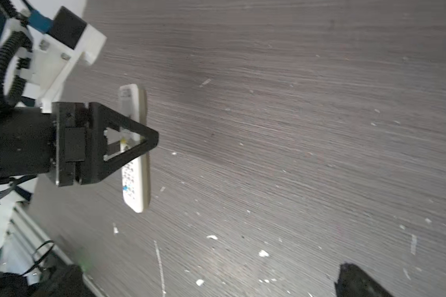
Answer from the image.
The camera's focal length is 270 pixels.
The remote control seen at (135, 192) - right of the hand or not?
Nope
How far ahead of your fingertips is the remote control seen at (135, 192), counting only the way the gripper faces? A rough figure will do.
169mm
